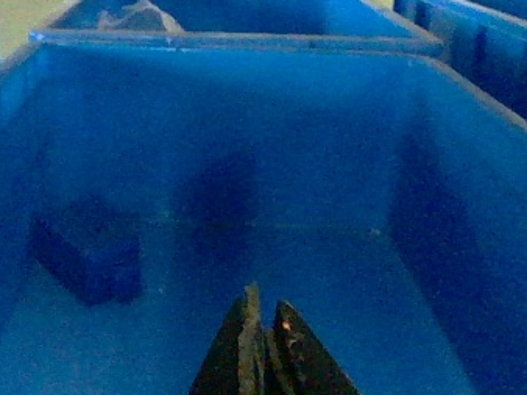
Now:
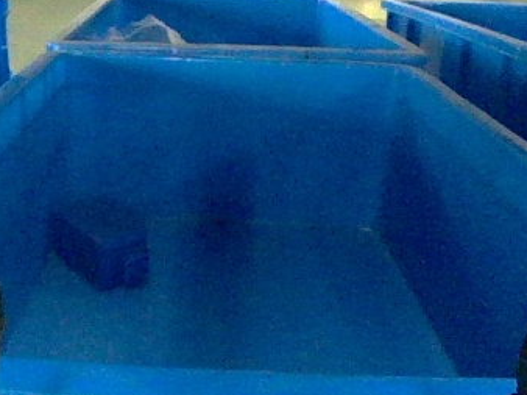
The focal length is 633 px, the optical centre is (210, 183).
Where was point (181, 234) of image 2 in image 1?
[176, 239]
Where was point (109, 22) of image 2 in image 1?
[100, 6]
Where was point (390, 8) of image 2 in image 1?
out of view
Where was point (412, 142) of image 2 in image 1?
[428, 141]
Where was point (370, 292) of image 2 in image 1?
[382, 305]
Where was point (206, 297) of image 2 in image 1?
[203, 312]
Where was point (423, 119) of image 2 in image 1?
[441, 116]
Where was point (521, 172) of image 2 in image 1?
out of view
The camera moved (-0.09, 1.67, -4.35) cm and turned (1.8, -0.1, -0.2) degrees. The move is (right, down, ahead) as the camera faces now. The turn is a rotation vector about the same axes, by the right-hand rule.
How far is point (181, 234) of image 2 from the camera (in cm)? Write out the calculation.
Match in image 1: (176, 239)
Lens distortion: small
Corrected for the turn = (176, 239) rotated by (-1.8, 0.1, 0.2) degrees = (177, 259)
Disparity in y = 259 - 234 = 25 px
Pixels from centre = 259 - 183 = 76 px
Depth = (focal length * move down - pixels from centre * move ahead) / disparity = (633 * 1.67 - 76 * (-4.35)) / 25 = (1057.11 - (-330.6)) / 25 = 1387.71 / 25 = 55.5 cm
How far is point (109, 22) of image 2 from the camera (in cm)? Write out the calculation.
Match in image 1: (100, 6)
Lens distortion: small
Corrected for the turn = (100, 6) rotated by (-1.8, 0.1, 0.2) degrees = (103, 27)
Disparity in x = 103 - 109 = -6 px, too small to triangulate
Depth: about 84.0 cm
